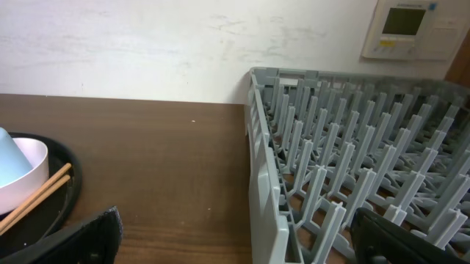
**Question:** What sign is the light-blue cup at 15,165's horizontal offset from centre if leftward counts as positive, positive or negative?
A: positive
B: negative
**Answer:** A: positive

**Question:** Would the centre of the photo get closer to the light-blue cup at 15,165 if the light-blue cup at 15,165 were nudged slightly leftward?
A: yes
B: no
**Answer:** B: no

